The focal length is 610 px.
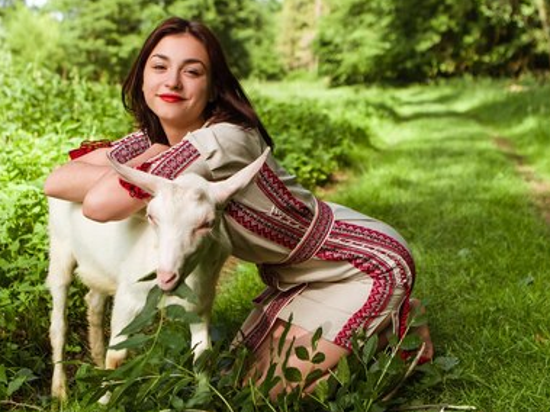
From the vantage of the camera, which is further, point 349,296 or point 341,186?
point 341,186

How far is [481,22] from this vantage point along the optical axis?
3017cm

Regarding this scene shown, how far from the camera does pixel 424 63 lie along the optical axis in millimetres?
31413

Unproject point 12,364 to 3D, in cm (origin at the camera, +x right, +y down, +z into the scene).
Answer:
(-124, 75, 279)

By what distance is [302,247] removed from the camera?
2521 millimetres

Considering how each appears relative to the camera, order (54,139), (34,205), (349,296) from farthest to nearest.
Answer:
(54,139)
(34,205)
(349,296)

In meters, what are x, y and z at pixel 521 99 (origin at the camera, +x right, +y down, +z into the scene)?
(6.26, -2.73, 16.44)

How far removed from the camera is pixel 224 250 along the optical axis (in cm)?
218

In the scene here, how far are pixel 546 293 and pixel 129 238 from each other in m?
2.61

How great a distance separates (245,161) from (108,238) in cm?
66

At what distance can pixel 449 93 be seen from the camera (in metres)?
25.4

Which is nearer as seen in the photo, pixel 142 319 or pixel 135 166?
pixel 142 319

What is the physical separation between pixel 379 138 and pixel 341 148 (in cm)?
373

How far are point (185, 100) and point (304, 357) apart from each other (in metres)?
1.08

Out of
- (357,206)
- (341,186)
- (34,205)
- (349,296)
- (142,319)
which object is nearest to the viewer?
(142,319)

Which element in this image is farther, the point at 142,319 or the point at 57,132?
the point at 57,132

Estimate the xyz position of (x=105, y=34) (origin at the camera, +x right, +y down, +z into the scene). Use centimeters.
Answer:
(-1078, -1093, 3801)

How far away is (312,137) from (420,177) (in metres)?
1.52

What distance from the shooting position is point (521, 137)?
1174 centimetres

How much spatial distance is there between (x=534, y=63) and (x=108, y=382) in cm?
3351

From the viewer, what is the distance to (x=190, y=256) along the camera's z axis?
1.85 meters

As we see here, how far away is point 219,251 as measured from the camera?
2.17 metres

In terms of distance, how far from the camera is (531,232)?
5.34m
